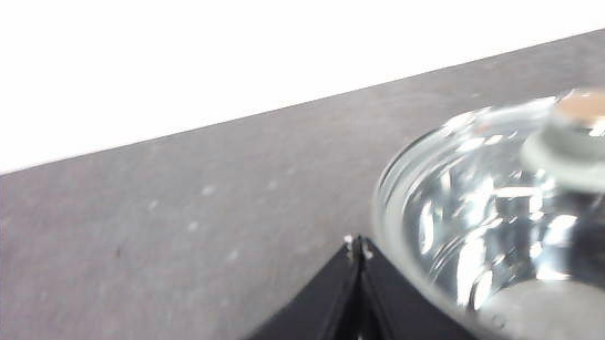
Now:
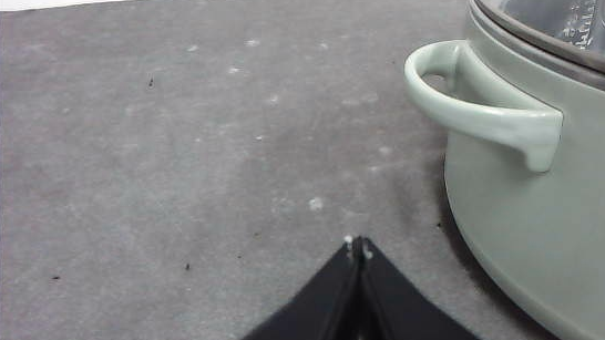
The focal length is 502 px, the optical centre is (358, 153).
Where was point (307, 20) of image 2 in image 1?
[254, 154]
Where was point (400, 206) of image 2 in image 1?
out of view
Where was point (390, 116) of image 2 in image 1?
hidden
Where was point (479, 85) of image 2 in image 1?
hidden
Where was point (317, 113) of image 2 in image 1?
[272, 264]
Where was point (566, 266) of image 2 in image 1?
out of view
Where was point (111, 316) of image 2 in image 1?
out of view
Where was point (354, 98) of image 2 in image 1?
[304, 241]
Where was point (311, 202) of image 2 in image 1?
out of view
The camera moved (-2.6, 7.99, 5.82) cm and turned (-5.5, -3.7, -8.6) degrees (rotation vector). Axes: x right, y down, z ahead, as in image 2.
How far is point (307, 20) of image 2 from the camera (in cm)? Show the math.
Match in image 1: (254, 154)
Lens distortion: small
With the camera's turn undone = (254, 154) rotated by (5.5, 3.7, 8.6) degrees = (291, 93)
Disparity in y = 93 − 20 = 73 px
Pixels from centre = 93 − 153 = -60 px
Depth = (focal length × move down − pixels from centre × move ahead) ÷ disparity = (502 × 7.99 − (-60) × 5.82) ÷ 73 = (4010.98 − (-349.2)) ÷ 73 = 4360.18 ÷ 73 = 59.7 cm
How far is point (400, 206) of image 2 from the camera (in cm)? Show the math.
Match in image 1: out of view, so can't triangulate
Depth ≈ 31.4 cm
